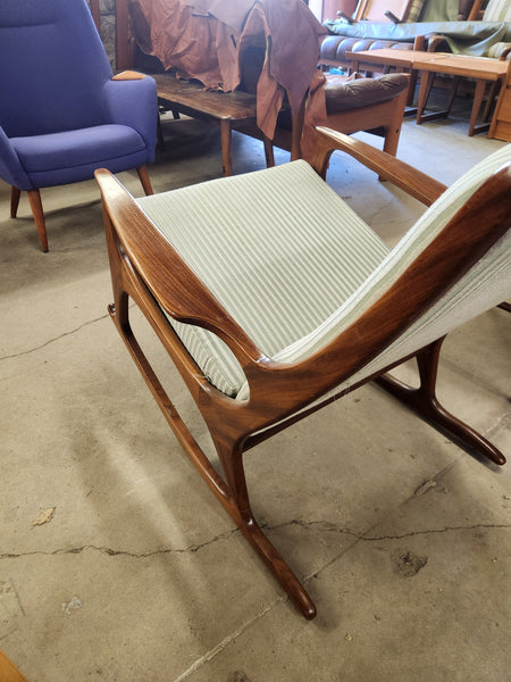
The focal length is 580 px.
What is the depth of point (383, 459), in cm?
158.8
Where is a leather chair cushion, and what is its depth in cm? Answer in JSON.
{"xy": [361, 91], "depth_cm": 287.0}
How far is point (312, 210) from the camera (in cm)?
163.2
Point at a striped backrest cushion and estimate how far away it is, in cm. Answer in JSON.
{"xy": [400, 258], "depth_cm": 79.3}
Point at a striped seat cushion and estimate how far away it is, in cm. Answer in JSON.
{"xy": [266, 257], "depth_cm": 146.3}
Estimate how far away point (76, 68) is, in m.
2.808
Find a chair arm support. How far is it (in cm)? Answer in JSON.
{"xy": [169, 271], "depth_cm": 105.4}
